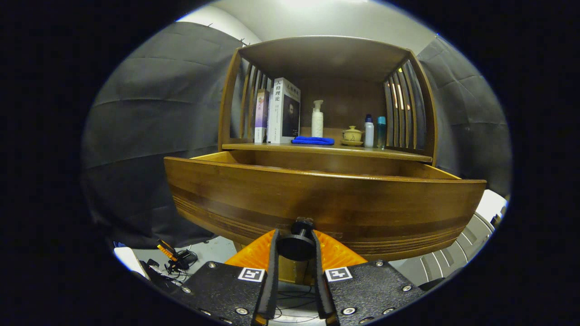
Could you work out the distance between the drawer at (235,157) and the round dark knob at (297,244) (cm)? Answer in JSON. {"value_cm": 32.0}
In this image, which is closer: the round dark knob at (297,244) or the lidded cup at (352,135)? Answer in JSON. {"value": "round dark knob"}
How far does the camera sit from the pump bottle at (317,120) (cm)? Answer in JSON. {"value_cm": 53.4}
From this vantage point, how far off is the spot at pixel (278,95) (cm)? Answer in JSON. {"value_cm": 43.7}
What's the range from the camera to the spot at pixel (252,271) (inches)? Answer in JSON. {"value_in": 2.6}
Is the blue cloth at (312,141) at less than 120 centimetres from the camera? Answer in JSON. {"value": true}
